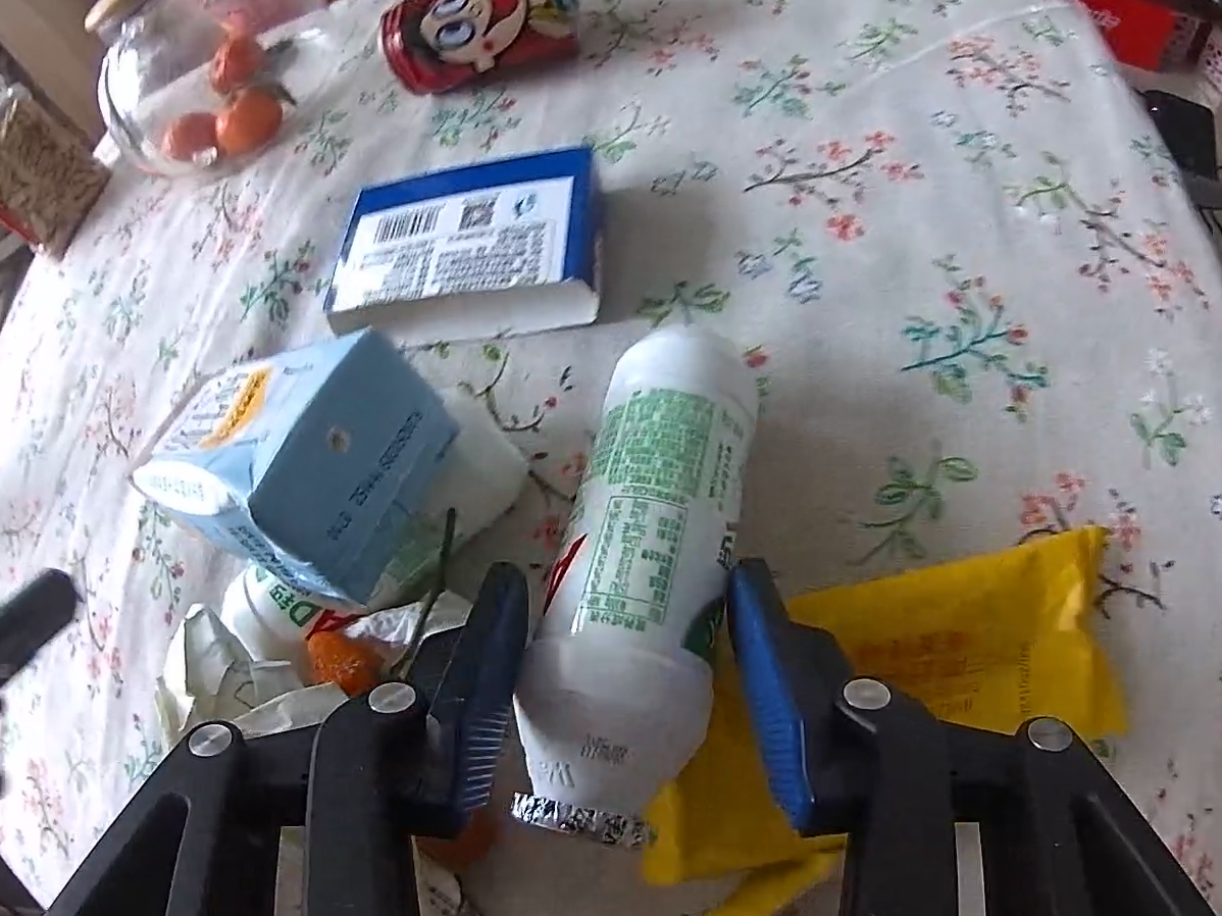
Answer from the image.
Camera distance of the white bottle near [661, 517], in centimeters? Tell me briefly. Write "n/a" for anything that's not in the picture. Around 11.7 cm.
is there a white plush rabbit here No
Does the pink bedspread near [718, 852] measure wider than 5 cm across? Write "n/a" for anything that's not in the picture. n/a
